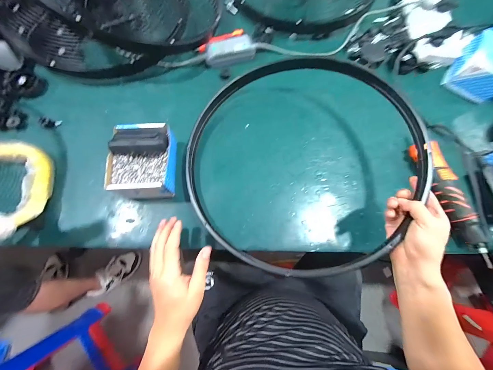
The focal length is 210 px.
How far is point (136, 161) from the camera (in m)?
0.390
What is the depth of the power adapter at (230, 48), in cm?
53.8
